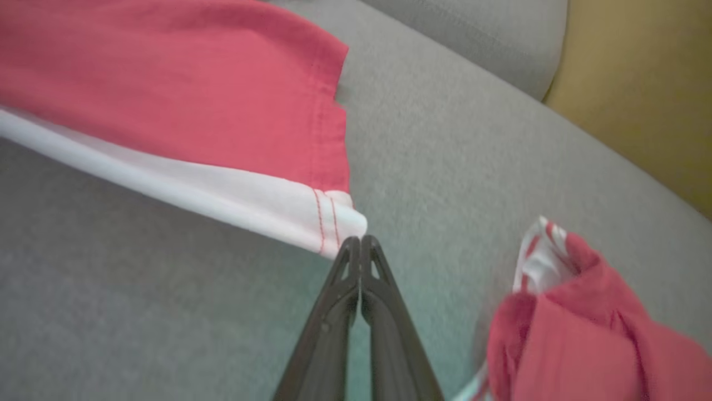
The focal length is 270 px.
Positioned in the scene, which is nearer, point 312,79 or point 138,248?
point 138,248

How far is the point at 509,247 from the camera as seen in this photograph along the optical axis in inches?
6.58

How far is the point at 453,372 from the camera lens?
133mm

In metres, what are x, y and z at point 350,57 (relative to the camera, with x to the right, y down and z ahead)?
(-0.004, -0.126, 0.208)

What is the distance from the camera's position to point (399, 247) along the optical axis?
15.0 cm

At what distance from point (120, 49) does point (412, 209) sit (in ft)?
0.60

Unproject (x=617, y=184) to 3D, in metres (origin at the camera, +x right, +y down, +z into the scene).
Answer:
(0.233, -0.035, 0.237)

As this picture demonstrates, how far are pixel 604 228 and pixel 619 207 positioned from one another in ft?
0.13

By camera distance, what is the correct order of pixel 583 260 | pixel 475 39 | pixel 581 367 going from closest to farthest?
pixel 581 367
pixel 583 260
pixel 475 39

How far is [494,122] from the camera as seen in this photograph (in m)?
0.22

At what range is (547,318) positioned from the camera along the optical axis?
0.366 feet

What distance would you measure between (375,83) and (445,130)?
6.1 centimetres

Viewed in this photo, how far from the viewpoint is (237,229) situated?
0.445 feet

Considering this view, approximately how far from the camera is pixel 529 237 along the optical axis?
164 mm

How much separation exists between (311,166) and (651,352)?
0.602ft

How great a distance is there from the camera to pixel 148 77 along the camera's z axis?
140mm

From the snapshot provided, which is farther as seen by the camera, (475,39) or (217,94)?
(475,39)

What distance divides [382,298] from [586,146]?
28.6cm

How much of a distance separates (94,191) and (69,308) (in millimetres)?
55

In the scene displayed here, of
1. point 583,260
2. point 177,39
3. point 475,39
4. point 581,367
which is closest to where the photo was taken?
point 581,367

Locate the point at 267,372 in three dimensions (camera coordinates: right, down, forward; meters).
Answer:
(-0.038, 0.065, 0.118)

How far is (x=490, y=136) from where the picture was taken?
20.8 centimetres
